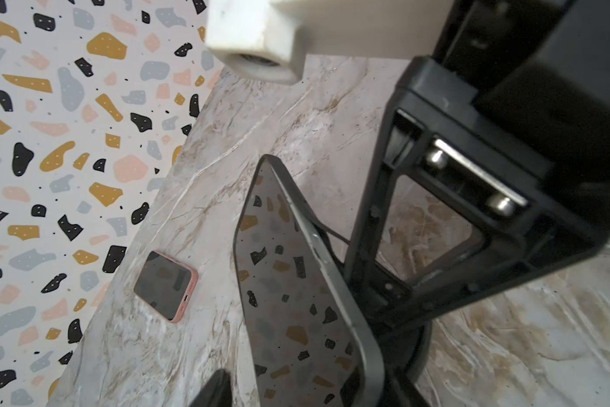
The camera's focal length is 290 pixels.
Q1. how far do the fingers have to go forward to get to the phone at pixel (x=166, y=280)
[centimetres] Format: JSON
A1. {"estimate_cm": 30.7}

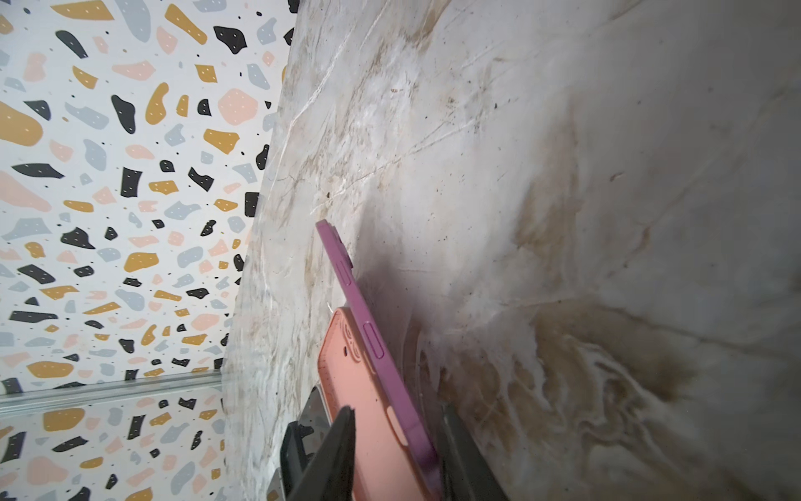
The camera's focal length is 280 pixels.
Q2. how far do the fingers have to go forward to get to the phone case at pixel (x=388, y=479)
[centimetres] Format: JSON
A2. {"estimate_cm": 3.8}

